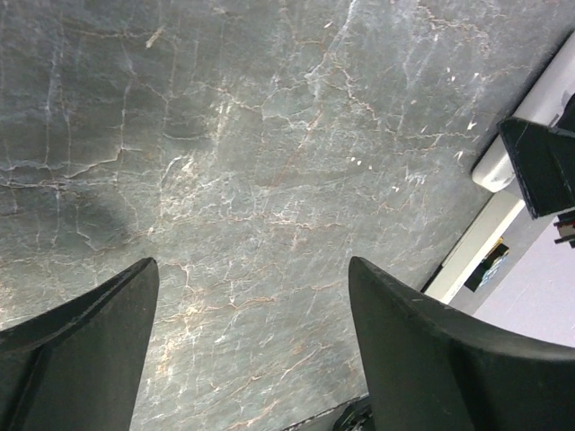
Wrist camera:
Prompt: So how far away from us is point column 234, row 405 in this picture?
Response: 302 mm

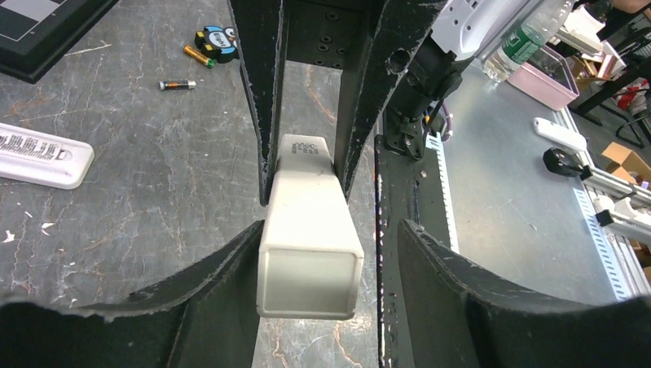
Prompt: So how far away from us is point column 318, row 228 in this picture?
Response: 106 mm

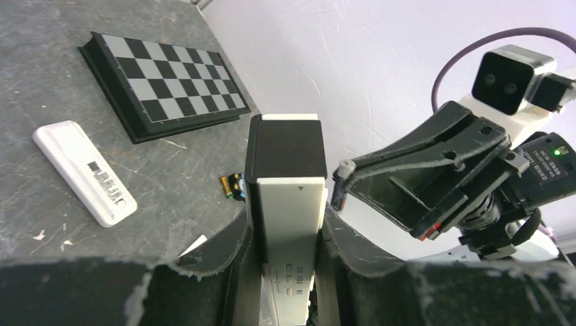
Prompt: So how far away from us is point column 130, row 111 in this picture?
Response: 412 mm

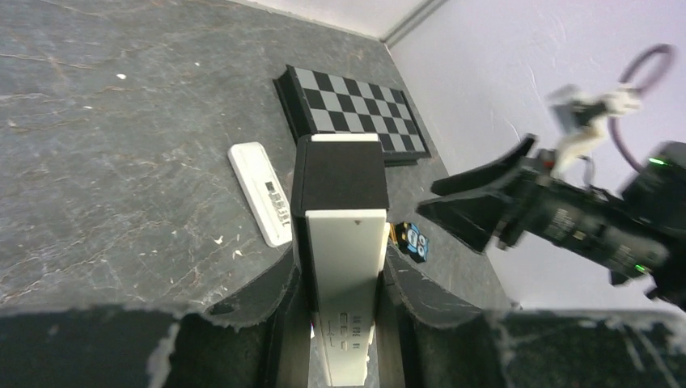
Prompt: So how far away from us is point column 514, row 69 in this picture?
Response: 742 mm

